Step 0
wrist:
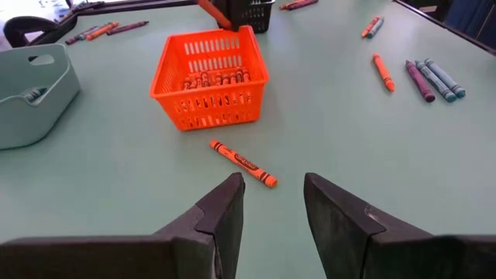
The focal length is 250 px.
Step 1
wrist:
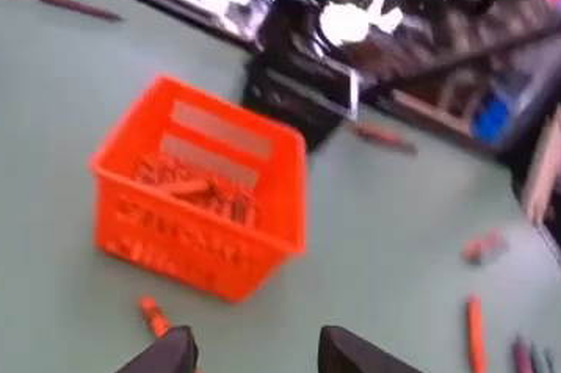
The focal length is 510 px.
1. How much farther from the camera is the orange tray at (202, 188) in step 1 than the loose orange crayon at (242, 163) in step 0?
12.3 centimeters
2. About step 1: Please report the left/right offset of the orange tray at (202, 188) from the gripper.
1.7 centimeters left
